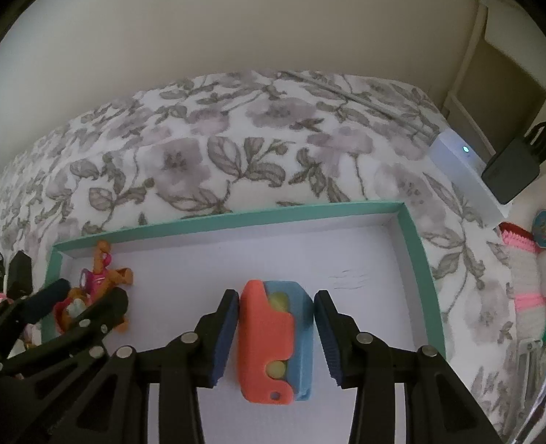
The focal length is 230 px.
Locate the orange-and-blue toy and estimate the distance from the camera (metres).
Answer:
(275, 344), 0.103 metres

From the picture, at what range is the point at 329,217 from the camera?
144 millimetres

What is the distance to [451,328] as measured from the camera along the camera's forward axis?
11.6 centimetres

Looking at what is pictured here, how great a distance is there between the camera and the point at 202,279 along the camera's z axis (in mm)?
142

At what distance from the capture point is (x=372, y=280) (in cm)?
13.7

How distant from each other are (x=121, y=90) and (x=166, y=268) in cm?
40.2

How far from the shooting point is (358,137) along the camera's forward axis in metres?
0.203

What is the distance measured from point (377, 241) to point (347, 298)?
0.048 m

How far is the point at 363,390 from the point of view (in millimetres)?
48

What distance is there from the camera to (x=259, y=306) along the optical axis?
0.113 meters

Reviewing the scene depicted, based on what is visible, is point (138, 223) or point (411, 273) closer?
point (411, 273)

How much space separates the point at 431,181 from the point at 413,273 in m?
0.113

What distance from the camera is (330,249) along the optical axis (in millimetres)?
149

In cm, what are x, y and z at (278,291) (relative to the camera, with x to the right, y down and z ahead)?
(0.3, 3.7, 11.7)

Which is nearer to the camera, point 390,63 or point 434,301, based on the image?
point 434,301

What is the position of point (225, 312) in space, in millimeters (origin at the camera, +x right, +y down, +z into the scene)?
(-21, 40, 92)

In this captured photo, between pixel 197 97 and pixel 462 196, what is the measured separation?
0.338m

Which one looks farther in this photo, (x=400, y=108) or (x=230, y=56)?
(x=230, y=56)
